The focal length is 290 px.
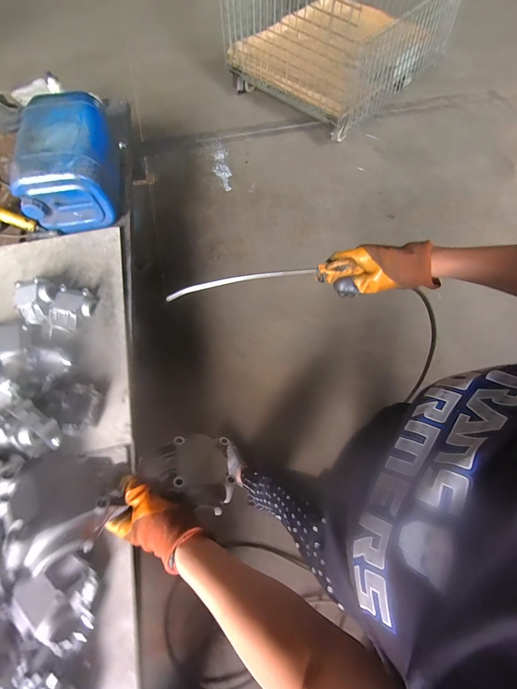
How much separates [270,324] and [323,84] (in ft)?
4.835

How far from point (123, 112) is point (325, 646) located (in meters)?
2.011

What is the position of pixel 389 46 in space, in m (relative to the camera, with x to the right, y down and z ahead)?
(0.742, -1.668, 1.598)

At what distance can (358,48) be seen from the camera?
1441 mm

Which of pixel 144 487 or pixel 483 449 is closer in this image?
pixel 483 449

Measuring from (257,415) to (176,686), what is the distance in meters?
0.935

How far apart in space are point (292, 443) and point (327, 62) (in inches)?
80.31

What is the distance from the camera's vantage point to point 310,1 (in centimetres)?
147.4

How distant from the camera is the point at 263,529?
1.087 metres

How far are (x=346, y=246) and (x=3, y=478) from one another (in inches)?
69.75

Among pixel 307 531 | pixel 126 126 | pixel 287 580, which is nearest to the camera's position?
pixel 307 531

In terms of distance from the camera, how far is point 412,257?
0.400m

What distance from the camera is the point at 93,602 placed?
2.177 feet

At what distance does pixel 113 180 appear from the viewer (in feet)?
3.468

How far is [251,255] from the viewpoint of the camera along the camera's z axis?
1.693 m

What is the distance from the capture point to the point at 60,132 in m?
1.016

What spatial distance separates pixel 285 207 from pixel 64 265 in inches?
49.61

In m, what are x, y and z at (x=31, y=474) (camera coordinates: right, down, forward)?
(-0.289, 0.167, 0.375)

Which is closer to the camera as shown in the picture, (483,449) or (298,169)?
(483,449)

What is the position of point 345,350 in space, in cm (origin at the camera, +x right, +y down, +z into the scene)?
(42.5, 3.1, 139.0)

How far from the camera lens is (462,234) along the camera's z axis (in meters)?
1.636

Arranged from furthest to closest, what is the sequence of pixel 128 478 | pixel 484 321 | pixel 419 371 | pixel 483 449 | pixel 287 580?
1. pixel 419 371
2. pixel 484 321
3. pixel 287 580
4. pixel 128 478
5. pixel 483 449

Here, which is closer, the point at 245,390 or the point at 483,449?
the point at 483,449
